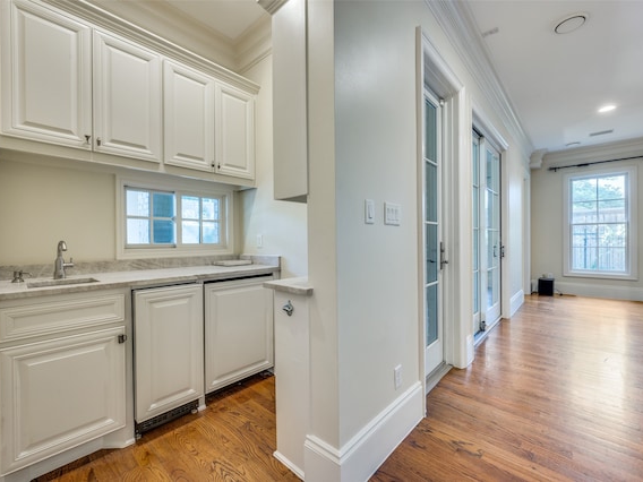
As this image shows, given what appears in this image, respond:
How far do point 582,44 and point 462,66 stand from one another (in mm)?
1131

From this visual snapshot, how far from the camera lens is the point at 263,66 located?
270cm

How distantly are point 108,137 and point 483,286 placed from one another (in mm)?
3594

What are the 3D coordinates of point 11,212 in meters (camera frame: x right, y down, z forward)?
(-1.84, -0.17, 1.75)

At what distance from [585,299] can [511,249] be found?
8.57 feet

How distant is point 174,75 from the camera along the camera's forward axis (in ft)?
7.15

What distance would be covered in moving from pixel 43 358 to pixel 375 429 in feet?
5.26

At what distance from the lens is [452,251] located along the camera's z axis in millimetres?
2442

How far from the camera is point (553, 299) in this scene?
5.47 m

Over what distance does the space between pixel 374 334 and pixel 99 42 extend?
2.34 metres

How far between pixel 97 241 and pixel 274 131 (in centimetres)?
156

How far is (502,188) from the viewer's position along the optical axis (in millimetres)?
4033

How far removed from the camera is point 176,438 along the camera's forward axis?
5.55 ft

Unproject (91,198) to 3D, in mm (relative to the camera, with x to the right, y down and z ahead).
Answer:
(-1599, -295, 2060)

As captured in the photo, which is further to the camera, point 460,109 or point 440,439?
point 460,109

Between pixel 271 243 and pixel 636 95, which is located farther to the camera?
pixel 636 95

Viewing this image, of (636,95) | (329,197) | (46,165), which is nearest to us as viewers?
(329,197)

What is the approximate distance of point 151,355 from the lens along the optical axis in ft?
5.72

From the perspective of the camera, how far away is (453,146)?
2.40 m

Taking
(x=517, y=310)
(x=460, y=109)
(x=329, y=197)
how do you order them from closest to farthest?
(x=329, y=197) < (x=460, y=109) < (x=517, y=310)

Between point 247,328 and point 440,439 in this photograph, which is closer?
point 440,439

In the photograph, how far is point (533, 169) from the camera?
6.30m

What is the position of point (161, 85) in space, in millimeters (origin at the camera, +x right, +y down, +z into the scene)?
(-1129, -1095, 2104)
